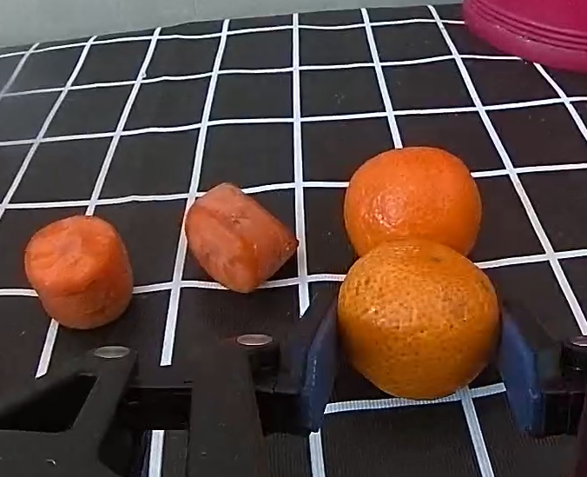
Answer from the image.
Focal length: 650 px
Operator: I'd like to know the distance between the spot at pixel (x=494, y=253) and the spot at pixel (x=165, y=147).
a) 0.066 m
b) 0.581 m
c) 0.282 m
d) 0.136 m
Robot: d
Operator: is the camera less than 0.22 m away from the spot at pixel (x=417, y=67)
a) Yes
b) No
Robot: b
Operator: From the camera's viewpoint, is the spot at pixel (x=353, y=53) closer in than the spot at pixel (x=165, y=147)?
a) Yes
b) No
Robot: b
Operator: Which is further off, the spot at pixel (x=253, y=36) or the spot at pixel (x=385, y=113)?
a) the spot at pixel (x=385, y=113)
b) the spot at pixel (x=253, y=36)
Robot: b
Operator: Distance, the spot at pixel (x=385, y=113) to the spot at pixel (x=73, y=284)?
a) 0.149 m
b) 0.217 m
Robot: a
